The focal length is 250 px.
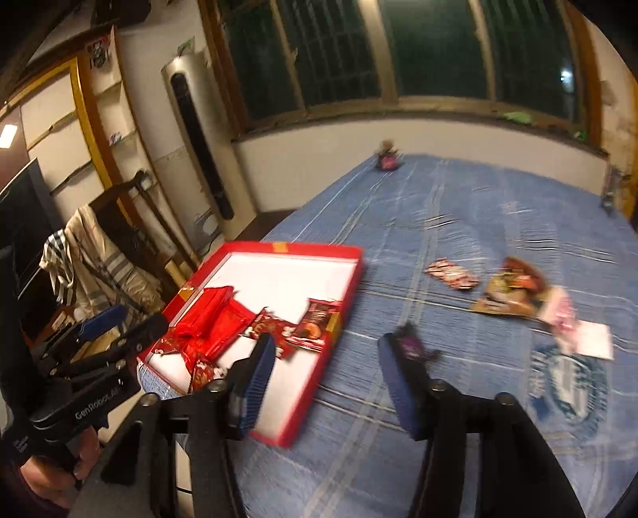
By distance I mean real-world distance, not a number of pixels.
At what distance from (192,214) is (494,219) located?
2279mm

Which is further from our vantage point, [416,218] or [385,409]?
[416,218]

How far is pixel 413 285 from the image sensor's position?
31.0 centimetres

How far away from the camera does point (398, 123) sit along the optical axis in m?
1.176

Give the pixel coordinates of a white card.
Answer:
(595, 339)

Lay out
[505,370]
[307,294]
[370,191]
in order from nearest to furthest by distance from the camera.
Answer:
1. [505,370]
2. [307,294]
3. [370,191]

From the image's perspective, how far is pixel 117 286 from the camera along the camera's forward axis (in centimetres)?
54.3

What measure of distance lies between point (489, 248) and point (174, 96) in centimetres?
206.5

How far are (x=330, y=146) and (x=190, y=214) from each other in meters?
1.384

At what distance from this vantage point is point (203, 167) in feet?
5.241

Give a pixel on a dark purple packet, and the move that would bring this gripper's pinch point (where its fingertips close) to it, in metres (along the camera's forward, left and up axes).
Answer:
(413,345), offset (0.103, -0.088, -0.036)

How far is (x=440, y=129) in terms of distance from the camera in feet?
3.504

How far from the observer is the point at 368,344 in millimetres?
260

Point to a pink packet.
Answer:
(563,314)

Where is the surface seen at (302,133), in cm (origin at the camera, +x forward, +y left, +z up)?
(152.2, 15.9, 99.7)

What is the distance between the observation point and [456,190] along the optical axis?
17.29 inches

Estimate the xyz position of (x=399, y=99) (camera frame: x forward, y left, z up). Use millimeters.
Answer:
(1166, -449, 1071)

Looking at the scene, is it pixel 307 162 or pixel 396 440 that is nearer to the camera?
pixel 396 440

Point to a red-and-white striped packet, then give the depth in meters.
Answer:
[452, 274], 0.297 meters

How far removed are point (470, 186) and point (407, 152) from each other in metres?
0.997

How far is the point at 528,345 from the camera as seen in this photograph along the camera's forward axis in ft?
0.646
